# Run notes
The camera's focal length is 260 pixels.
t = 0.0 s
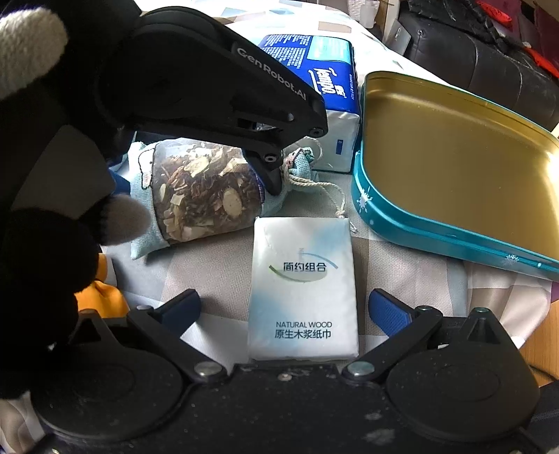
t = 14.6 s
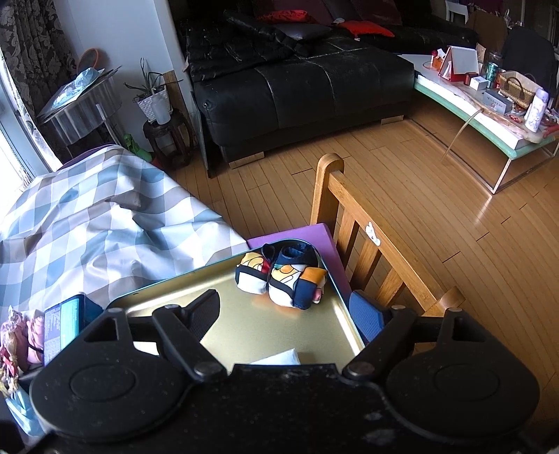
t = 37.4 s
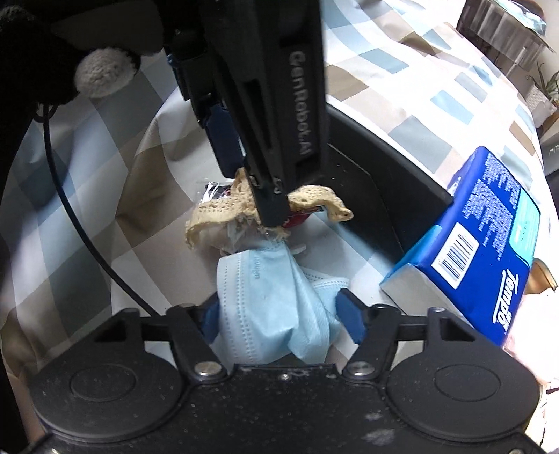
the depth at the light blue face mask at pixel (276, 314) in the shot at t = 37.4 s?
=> 11.3 cm.
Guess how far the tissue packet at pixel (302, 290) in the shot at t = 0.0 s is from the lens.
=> 11.3 cm.
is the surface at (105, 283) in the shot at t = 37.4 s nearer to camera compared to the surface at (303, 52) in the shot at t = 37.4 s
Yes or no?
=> No.
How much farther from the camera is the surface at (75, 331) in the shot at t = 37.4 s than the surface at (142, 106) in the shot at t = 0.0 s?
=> 7.3 cm.
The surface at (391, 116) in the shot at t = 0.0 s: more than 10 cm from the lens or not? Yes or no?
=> Yes.
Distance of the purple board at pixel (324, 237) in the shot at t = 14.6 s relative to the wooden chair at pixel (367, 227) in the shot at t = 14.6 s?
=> 8.2 cm.
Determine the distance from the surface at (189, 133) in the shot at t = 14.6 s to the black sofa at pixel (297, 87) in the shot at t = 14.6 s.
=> 55.9 cm.
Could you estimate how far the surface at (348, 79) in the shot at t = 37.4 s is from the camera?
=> 27.7 cm.
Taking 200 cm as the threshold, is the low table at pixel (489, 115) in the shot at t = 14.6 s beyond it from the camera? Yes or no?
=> No.
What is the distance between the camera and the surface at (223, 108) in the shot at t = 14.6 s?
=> 83.1 cm.
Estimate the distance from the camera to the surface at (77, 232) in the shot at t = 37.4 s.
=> 17.7 cm.
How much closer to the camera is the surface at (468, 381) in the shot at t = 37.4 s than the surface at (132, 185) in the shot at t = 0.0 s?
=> 10.1 cm.
